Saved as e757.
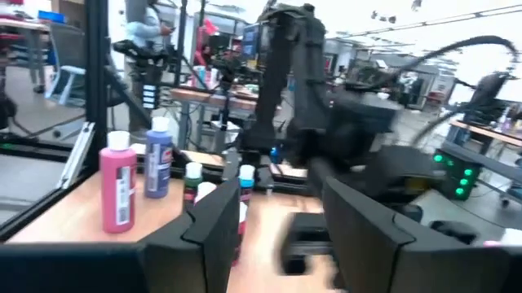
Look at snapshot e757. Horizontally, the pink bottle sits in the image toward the left.
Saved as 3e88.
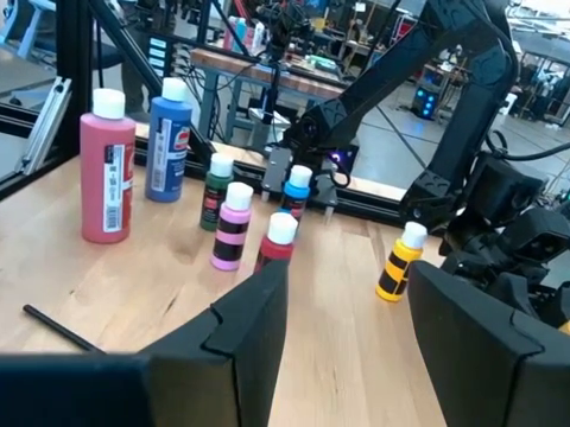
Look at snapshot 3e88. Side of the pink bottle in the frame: left.
